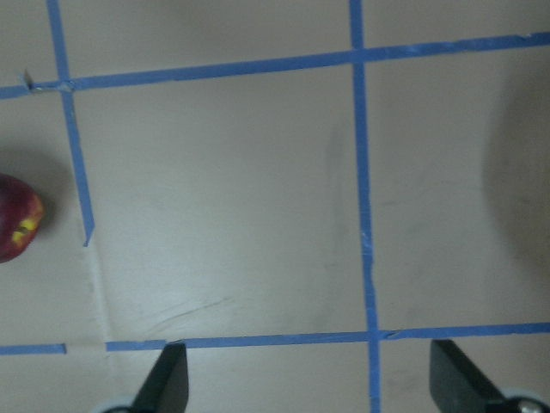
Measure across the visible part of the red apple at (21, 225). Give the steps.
True size ≈ 5.8 cm
Edges: (21, 181), (21, 252)
Apparent size = 252 - 181 = 71 px
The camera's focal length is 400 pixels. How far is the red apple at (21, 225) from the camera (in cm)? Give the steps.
Distance = focal length × true size / apparent size = 400 × 5.8 / 71 = 32.7 cm
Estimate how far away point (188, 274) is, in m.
0.356
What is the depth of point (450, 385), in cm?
12.8
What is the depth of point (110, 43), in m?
0.322
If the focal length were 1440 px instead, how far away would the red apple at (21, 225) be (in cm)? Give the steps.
Distance = focal length × true size / apparent size = 1440 × 5.8 / 71 = 117.6 cm
